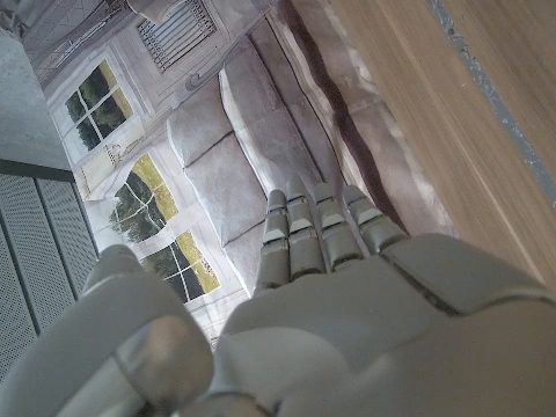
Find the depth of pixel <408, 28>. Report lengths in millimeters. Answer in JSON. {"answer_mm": 352}
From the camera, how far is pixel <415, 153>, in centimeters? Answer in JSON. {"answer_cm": 52.0}
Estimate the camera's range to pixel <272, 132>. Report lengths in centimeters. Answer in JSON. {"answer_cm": 54.6}
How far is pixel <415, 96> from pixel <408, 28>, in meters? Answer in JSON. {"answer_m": 0.099}
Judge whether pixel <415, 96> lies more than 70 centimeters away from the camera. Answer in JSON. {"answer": false}
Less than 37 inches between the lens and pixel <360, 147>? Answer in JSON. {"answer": true}
